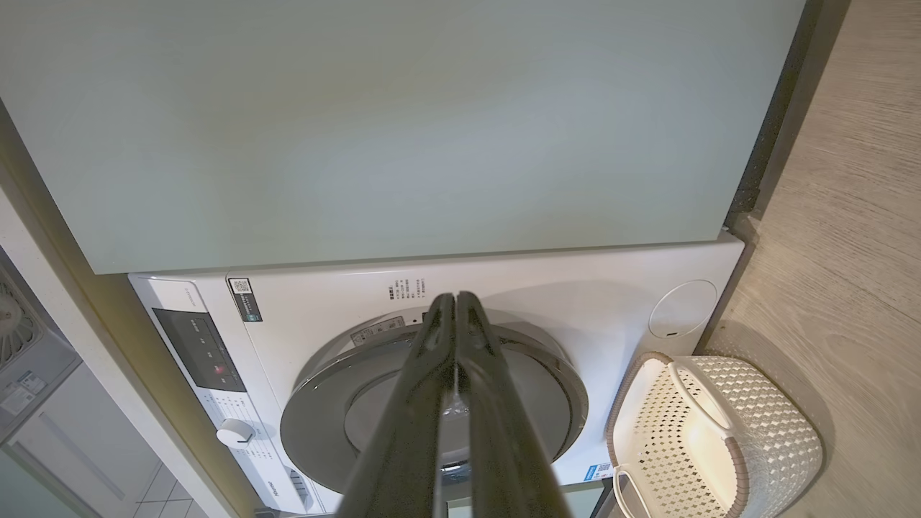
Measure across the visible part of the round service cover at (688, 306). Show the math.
Actual size ~ 11.1 cm
Endpoints: (649, 329), (716, 290)
Apparent size = sqrt((716 - 649)**2 + (329 - 290)**2) = 78 px
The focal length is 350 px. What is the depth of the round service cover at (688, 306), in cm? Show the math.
Depth = focal length * actual size / apparent size = 350 * 11.1 / 78 = 49.8 cm
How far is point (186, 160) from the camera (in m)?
0.334
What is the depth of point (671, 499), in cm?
56.1
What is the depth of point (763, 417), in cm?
40.0
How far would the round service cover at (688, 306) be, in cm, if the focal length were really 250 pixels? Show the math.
Depth = focal length * actual size / apparent size = 250 * 11.1 / 78 = 35.6 cm
